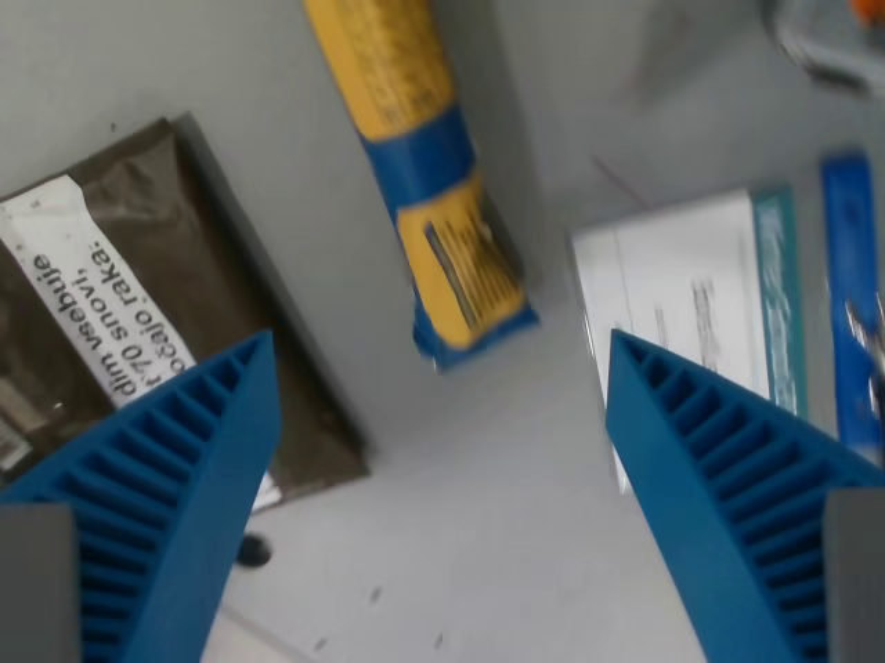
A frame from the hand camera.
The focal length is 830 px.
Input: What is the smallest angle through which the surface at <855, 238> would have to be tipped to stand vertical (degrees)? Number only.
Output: 83
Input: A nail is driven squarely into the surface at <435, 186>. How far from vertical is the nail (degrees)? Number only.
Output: 12
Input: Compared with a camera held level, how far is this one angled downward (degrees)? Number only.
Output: 66
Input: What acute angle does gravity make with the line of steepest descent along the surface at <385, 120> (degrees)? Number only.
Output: 70
